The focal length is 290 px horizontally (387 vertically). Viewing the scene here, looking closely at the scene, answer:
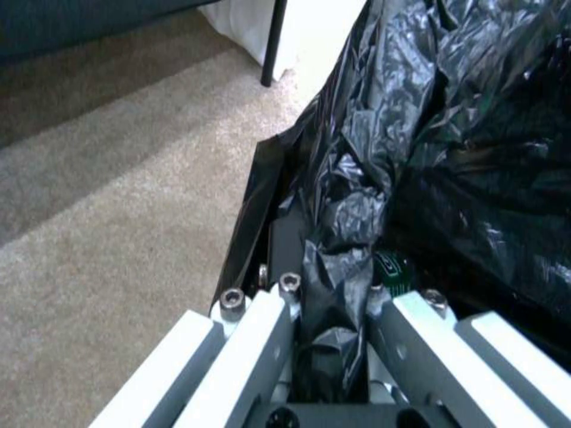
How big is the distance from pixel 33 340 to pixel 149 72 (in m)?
0.407

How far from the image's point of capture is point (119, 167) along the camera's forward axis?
451 mm

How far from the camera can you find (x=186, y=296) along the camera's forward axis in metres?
0.389

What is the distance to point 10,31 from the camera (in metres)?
0.248

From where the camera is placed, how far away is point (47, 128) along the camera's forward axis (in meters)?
0.446

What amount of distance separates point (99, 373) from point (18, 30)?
0.266m

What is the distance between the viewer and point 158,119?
521 millimetres

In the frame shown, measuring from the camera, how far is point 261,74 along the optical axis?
67.7 centimetres

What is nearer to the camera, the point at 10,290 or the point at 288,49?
the point at 10,290

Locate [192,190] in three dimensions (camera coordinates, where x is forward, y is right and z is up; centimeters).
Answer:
(47.2, -15.3, 2.4)

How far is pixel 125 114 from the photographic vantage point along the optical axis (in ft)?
1.656

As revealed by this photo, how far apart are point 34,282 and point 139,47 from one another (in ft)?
1.355

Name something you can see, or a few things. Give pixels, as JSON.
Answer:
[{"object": "bin liner", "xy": [427, 149]}]

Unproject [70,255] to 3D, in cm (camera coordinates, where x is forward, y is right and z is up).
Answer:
(36.8, -27.9, -4.4)

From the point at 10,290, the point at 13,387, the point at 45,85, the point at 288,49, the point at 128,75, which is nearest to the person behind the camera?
the point at 13,387

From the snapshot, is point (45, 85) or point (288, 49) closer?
point (45, 85)

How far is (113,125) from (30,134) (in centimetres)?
11.3

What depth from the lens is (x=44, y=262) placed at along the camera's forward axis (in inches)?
13.98
